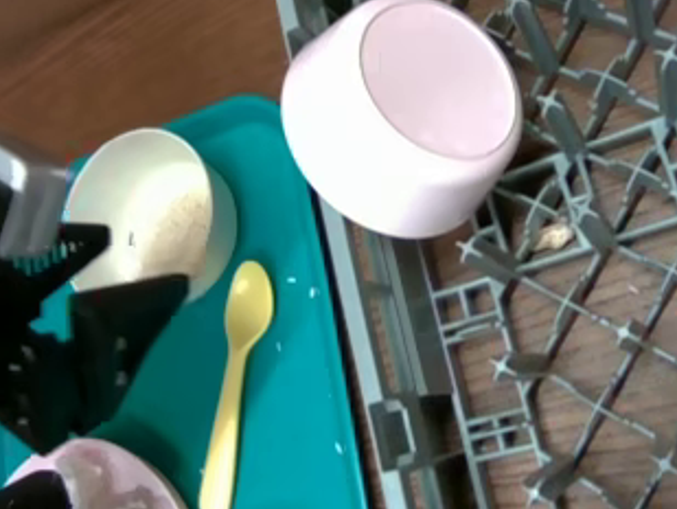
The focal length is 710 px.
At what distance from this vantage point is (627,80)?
0.368m

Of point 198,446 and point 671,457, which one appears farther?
point 198,446

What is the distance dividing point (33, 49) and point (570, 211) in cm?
46.6

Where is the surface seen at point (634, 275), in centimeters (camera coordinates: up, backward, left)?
(-1.1, -35.4, -15.3)

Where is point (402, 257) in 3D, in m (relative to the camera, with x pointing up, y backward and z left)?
(-0.002, -0.371, -0.034)

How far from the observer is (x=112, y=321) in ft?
1.085

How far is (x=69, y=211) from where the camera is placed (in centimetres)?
48.3

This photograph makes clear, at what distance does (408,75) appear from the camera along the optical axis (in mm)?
312

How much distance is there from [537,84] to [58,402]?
11.30 inches

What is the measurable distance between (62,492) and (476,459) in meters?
0.302

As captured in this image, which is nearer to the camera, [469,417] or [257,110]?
[469,417]

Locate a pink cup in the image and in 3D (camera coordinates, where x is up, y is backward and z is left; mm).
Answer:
(399, 110), at (62, -305, -27)

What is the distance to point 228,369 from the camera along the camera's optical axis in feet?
1.483

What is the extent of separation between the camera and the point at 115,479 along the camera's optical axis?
0.477 meters

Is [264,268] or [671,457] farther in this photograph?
[264,268]

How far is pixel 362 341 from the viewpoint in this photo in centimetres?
31.5

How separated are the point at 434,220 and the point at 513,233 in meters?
0.072

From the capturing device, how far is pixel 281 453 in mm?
438
